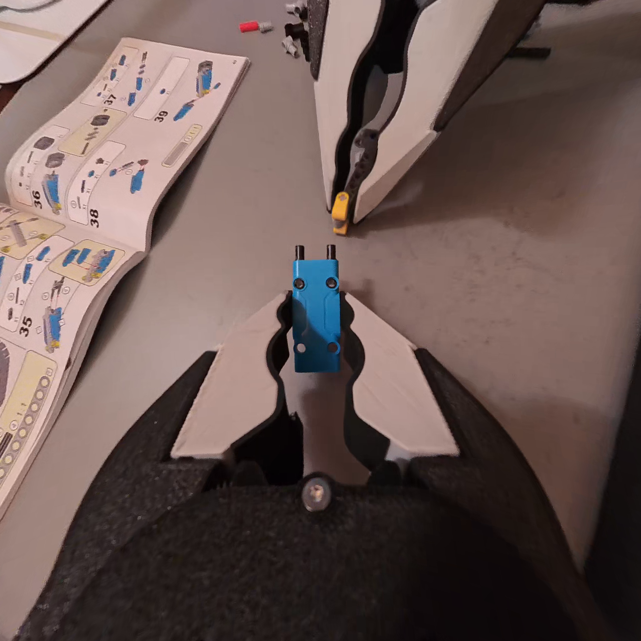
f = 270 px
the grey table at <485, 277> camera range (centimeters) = 16.5
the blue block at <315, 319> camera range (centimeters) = 13.3
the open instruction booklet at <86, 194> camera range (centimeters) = 19.1
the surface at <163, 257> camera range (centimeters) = 18.9
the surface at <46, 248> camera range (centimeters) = 18.2
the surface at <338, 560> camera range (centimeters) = 4.3
